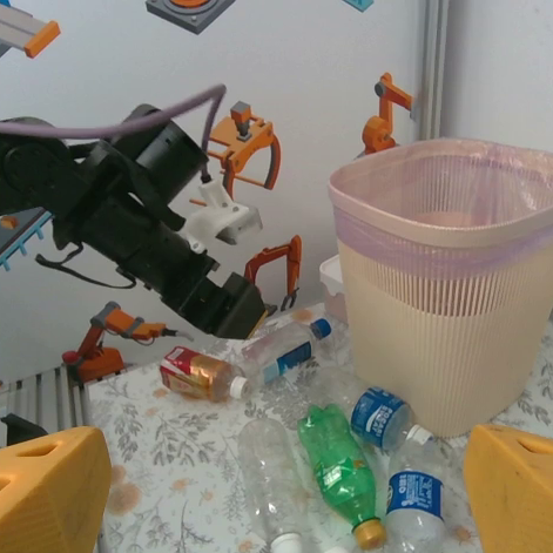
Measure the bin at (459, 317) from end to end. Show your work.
Actual size ≈ 35.1 cm
Edges: (391, 391), (477, 140)
Apparent size = √((477 - 391)² + (391 - 140)²) = 265 px
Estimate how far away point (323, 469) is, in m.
0.505
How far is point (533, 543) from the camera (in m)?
0.070
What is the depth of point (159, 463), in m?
0.591
